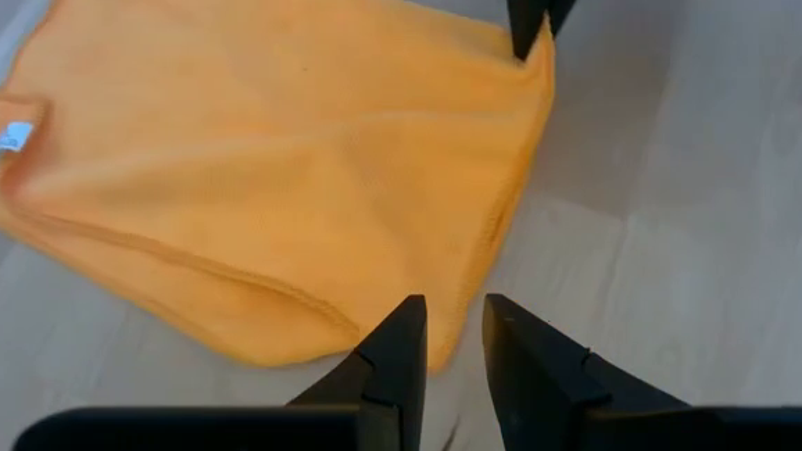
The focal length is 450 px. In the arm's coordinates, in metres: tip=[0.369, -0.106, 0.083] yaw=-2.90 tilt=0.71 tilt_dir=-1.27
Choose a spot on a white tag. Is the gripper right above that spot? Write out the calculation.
White tag: pixel (10, 136)
Where the gripper would land: (442, 360)
Error right in the picture ~ -0.233 m
Error up in the picture ~ 0.119 m
Picture right, in the arm's axes = (cos(yaw), sin(yaw)) = (cos(-2.90), sin(-2.90)) = (-0.971, -0.239)
Picture up, in the arm's axes = (-sin(yaw), cos(yaw)) = (0.239, -0.971)
Move = error right * picture right + error up * picture up = -0.233 * (-0.971, -0.239) + 0.119 * (0.239, -0.971) = (0.255, -0.060) m
Goal = tip + move = (0.369, -0.106) + (0.255, -0.060) = (0.624, -0.166) m
Length of the move = sqrt(0.255**2 + (-0.060)**2) = 0.262 m
Lined up (within 0.02 m)? 0.262 >= 0.02, so no
